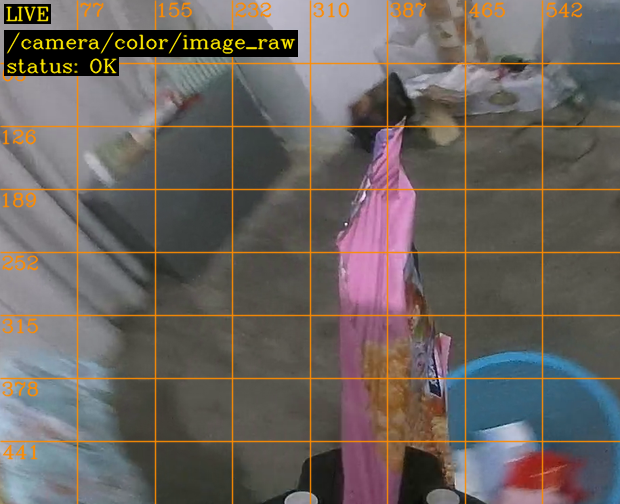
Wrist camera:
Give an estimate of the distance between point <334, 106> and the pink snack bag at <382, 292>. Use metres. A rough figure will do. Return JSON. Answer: {"estimate_m": 1.4}
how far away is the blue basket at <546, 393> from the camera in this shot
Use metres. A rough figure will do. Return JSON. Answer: {"estimate_m": 0.4}
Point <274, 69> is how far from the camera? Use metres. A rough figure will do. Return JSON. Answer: {"estimate_m": 1.3}
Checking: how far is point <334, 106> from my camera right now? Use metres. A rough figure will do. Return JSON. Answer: {"estimate_m": 1.4}
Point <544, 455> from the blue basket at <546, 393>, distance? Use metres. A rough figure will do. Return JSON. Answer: {"estimate_m": 0.1}
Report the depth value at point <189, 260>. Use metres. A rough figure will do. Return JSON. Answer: {"estimate_m": 1.2}
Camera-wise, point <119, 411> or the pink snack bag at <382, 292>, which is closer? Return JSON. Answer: {"estimate": "pink snack bag at <382, 292>"}
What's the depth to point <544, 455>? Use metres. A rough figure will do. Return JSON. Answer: {"estimate_m": 0.4}
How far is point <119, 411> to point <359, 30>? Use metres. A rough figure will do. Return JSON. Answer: {"estimate_m": 1.5}
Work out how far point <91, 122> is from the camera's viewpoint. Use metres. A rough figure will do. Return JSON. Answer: {"estimate_m": 1.2}
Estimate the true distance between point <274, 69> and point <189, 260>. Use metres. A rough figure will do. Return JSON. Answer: {"estimate_m": 0.7}
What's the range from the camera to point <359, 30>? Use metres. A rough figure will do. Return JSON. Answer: {"estimate_m": 1.4}
